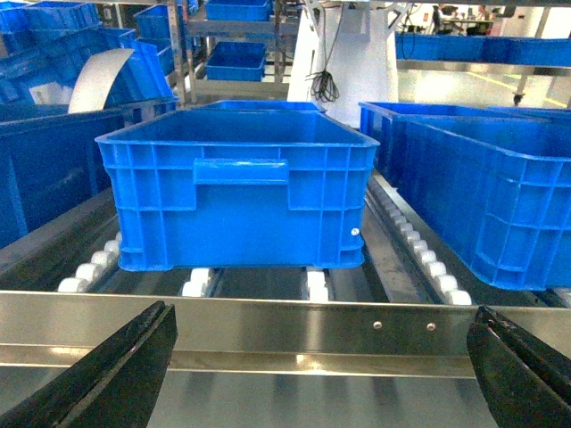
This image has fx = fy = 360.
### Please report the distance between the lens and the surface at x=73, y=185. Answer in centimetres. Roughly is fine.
62

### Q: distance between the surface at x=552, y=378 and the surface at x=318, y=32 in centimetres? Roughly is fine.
166

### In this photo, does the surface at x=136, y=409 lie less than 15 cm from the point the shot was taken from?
yes

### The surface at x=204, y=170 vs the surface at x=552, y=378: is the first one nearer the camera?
no

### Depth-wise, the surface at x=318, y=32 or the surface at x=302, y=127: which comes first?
surface at x=302, y=127

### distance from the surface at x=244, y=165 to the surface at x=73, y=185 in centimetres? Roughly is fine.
40

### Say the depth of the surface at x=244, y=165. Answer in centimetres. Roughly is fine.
39

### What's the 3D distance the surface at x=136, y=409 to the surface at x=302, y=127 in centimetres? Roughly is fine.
77

